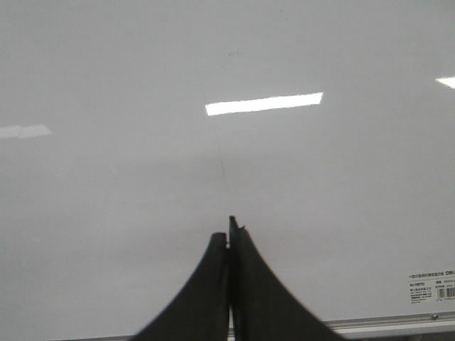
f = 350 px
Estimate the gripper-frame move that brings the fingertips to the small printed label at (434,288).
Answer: Go 17.9 cm right, 14.2 cm down and 15.5 cm forward.
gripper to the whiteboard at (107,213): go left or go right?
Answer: Confirmed: left.
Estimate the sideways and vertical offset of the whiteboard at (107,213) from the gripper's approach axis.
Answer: In the gripper's frame, pointing the fingers straight at the whiteboard at (107,213) calls for a shift of 11.1 cm left and 8.5 cm down.
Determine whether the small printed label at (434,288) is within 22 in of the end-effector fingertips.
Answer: Yes
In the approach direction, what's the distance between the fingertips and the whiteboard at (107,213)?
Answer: About 18.5 cm, forward only.
